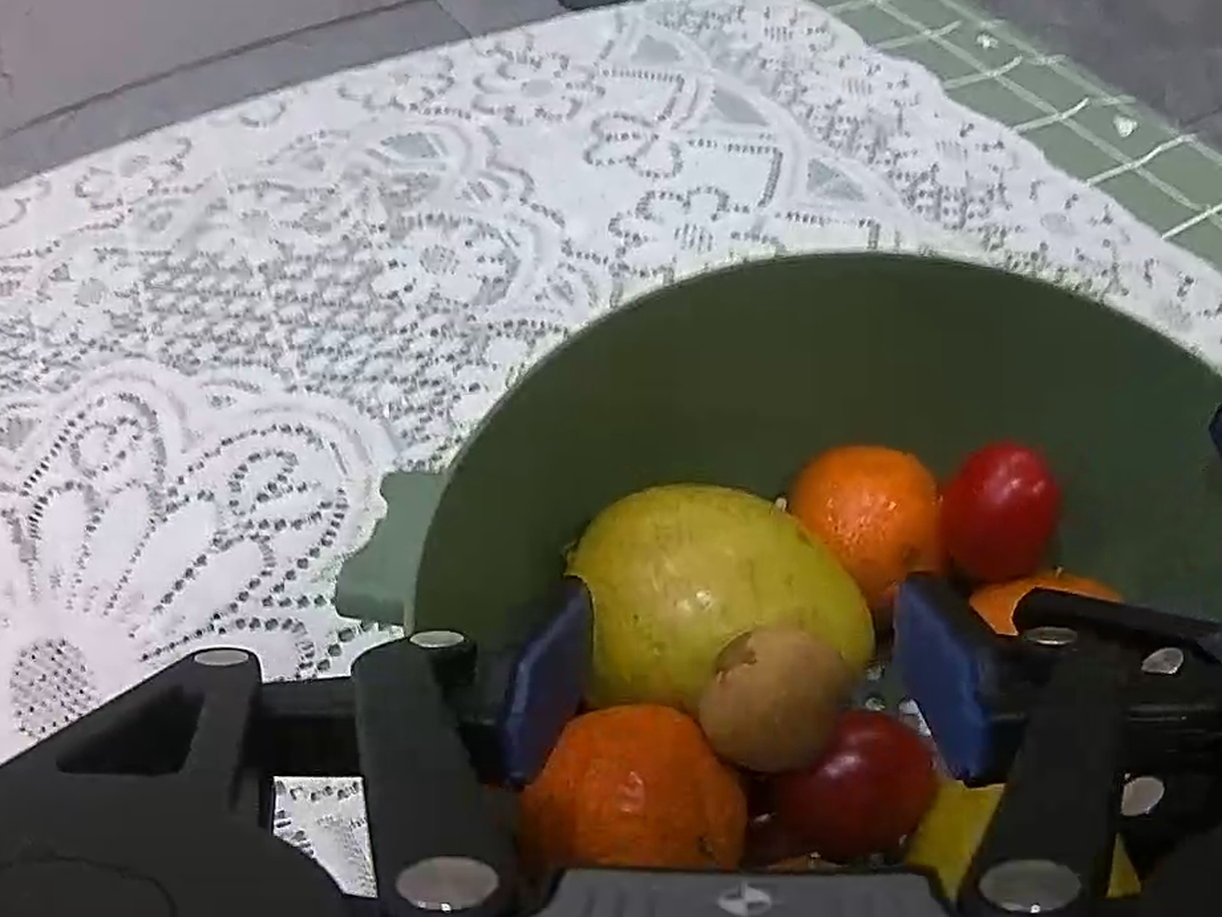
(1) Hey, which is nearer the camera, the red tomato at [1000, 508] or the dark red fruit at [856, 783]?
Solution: It's the dark red fruit.
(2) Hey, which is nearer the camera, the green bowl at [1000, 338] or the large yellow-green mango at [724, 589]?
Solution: It's the large yellow-green mango.
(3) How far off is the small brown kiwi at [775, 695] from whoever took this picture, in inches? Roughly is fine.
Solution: 7 in or so.
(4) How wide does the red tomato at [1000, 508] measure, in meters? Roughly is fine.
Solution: I'd estimate 0.03 m.
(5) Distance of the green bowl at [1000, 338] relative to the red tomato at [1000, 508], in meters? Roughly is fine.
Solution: Close to 0.05 m.
